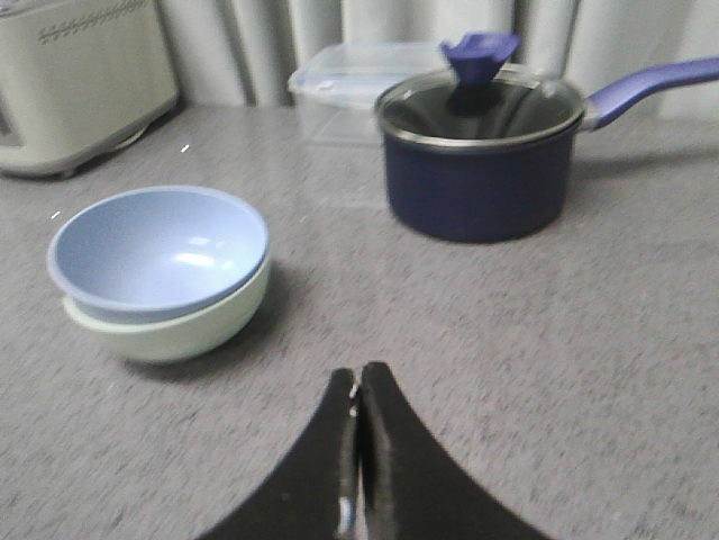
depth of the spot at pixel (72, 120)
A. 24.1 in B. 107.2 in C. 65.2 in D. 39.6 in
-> A
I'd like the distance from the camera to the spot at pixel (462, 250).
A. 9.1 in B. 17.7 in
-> B
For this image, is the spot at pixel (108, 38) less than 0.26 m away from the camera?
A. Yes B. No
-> B
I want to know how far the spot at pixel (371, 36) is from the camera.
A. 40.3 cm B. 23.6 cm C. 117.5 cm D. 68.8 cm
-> D
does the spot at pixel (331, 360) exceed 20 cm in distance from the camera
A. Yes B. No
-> A
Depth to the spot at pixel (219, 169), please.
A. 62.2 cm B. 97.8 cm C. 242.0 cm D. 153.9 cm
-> A
